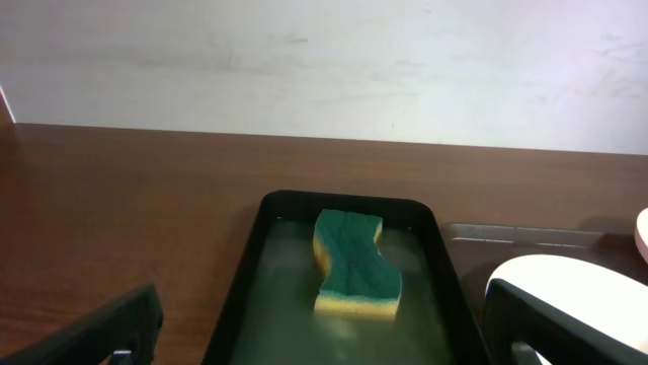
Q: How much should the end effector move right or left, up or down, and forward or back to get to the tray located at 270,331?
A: left 4 cm, down 15 cm, forward 11 cm
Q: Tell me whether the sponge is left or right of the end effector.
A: right
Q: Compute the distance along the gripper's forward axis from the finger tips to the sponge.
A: about 14 cm
